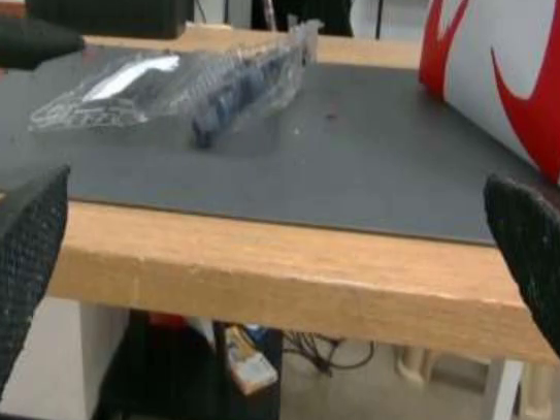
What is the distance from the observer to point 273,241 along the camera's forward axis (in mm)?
255

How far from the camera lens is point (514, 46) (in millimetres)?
363

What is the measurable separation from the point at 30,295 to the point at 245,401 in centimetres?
118.3

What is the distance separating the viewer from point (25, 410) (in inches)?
44.51

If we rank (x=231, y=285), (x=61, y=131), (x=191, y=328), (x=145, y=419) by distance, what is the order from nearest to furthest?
(x=231, y=285) < (x=61, y=131) < (x=145, y=419) < (x=191, y=328)

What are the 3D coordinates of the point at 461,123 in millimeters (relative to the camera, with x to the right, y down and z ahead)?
(155, -57, 445)

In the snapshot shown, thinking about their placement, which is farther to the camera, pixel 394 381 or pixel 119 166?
pixel 394 381

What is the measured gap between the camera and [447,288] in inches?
9.18

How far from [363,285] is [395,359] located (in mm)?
1342

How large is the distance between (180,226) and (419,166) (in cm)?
17.5

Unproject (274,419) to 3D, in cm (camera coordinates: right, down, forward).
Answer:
(-1.6, 36.3, 119.5)

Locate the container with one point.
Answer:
(189, 82)

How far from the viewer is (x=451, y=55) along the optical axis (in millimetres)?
462

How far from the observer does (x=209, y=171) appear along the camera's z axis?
31.7cm

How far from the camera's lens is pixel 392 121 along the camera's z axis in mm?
437

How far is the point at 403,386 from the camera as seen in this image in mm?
1429

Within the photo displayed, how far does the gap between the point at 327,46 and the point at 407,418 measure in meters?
0.861

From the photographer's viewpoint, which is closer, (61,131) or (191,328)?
(61,131)
